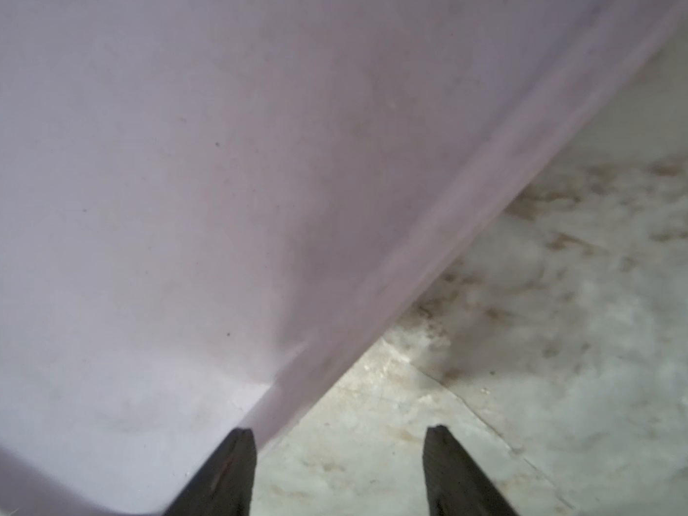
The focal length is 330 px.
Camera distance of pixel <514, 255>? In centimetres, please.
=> 9.1
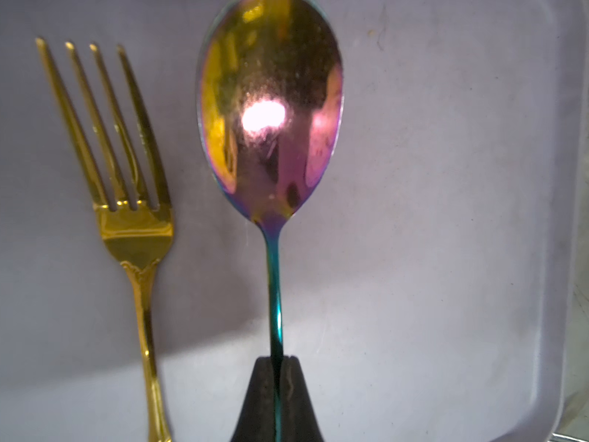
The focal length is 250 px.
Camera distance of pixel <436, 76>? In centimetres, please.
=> 12.2
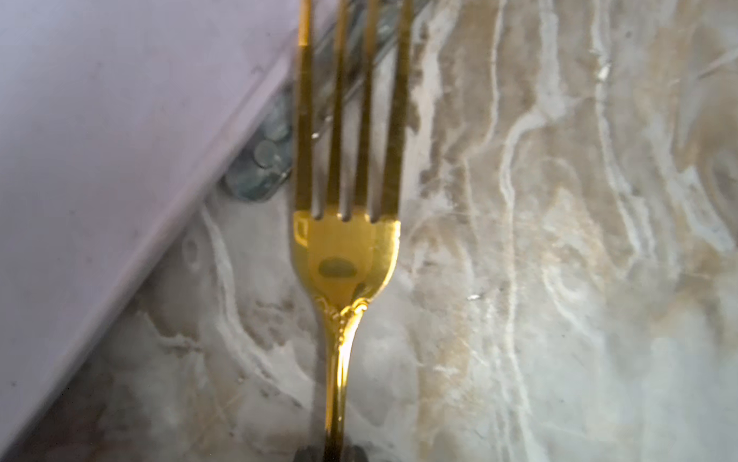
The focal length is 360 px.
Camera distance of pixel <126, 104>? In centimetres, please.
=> 8.6
